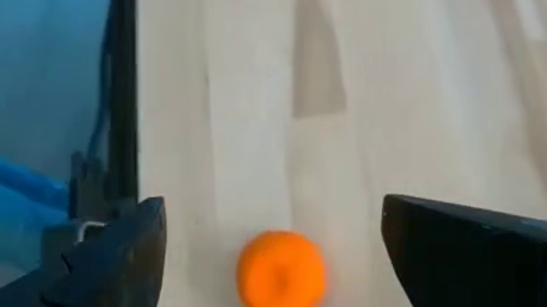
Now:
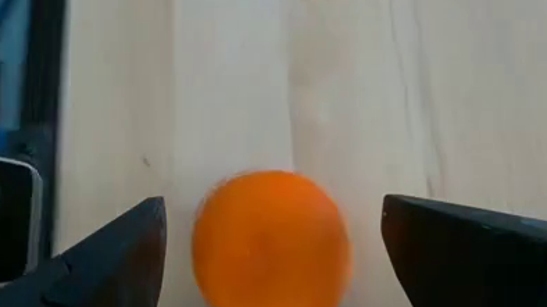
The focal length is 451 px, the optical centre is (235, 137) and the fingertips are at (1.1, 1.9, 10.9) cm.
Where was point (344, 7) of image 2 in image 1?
[320, 125]
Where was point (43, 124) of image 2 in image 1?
[129, 197]
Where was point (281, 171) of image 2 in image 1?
[284, 231]
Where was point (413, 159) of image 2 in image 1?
[362, 221]
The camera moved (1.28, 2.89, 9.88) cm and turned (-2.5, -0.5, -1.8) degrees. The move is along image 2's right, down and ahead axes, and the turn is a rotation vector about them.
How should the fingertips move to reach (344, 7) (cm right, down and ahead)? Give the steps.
Same point in image 1: (320, 125)
Lens distortion: small
Without the rotation = (320, 125) rotated by (2.5, 0.5, 1.8) degrees = (325, 108)
Disparity in y = 108 - 7 = 101 px
Pixels from centre = 108 - 137 = -29 px
Depth = (focal length * move down - pixels from centre * move ahead) / disparity = (451 * 2.89 - (-29) * 9.88) / 101 = (1303.39 - (-286.52)) / 101 = 1589.91 / 101 = 15.7 cm
Right of the camera = (x - centre x) * depth / focal length = (344 - 235) * 15.7 / 451 = 3.8 cm
Down from the camera = (y - centre y) * depth / focal length = (7 - 137) * 15.7 / 451 = -4.5 cm
From the fingertips = (right, down, depth) - fingertips = (3.8, -4.5, 15.7) - (1.1, 1.9, 10.9) = (2.7, -6.4, 4.8) cm
If I closed now, would that point be between the fingertips? no
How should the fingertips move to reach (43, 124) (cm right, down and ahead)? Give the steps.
Same point in image 1: (129, 197)
Lens distortion: small
Without the rotation = (129, 197) rotated by (2.5, 0.5, 1.8) degrees = (132, 174)
Disparity in x = 132 - 43 = 89 px
Pixels from centre = 132 - 235 = -103 px
Depth = (focal length * move right - pixels from centre * move ahead) / disparity = (451 * 1.28 - (-103) * 9.88) / 89 = (577.28 - (-1017.64)) / 89 = 1594.92 / 89 = 17.9 cm
Right of the camera = (x - centre x) * depth / focal length = (43 - 235) * 17.9 / 451 = -7.6 cm
Down from the camera = (y - centre y) * depth / focal length = (124 - 137) * 17.9 / 451 = -0.5 cm
From the fingertips = (right, down, depth) - fingertips = (-7.6, -0.5, 17.9) - (1.1, 1.9, 10.9) = (-8.7, -2.4, 7.0) cm
If I closed now, would that point be between the fingertips? no
